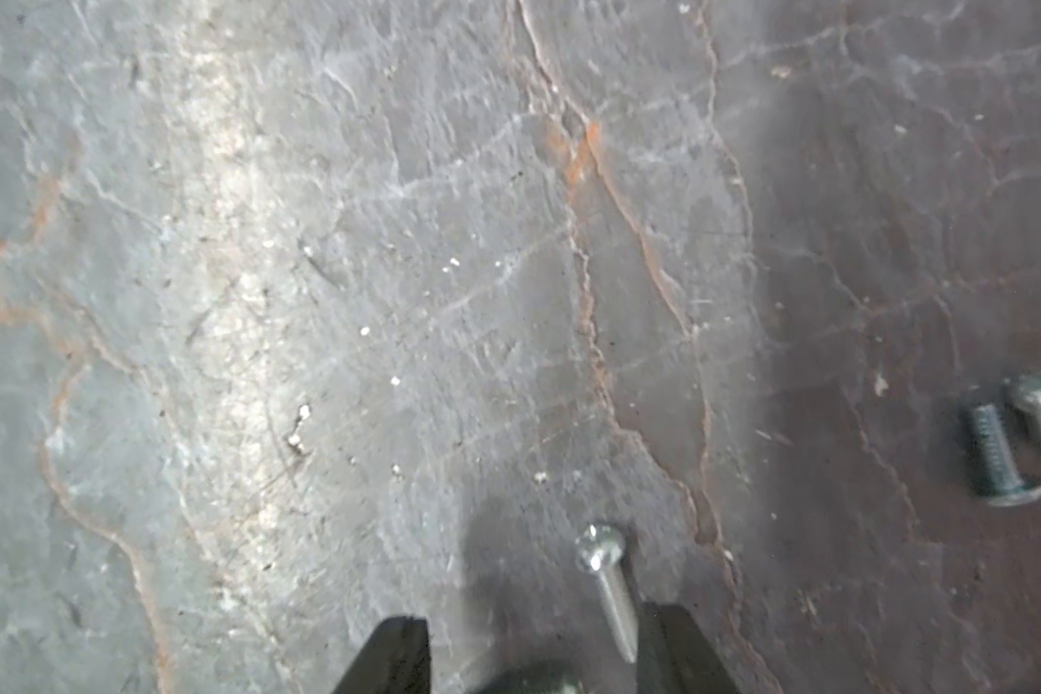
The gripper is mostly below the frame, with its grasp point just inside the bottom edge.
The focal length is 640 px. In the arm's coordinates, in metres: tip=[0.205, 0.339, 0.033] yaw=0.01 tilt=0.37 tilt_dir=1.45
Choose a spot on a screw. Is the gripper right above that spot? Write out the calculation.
Screw: pixel (602, 542)
Going straight down, the gripper lands at: (533, 583)
Gap right in the picture: about 0.012 m
Gap up in the picture: about 0.007 m
Picture right, in the arm's axes = (cos(yaw), sin(yaw)) = (cos(0.01), sin(0.01)) = (1.000, 0.010)
Picture up, in the arm's axes = (-sin(yaw), cos(yaw)) = (-0.010, 1.000)
Move = gap right * picture right + gap up * picture up = 0.012 * (1.000, 0.010) + 0.007 * (-0.010, 1.000) = (0.012, 0.007) m
Target = tip + move = (0.205, 0.339) + (0.012, 0.007) = (0.217, 0.346) m
Distance to move = sqrt(0.012^2 + 0.007^2) = 0.014 m
Lined up (within 0.02 m)? 0.014 < 0.02, so yes
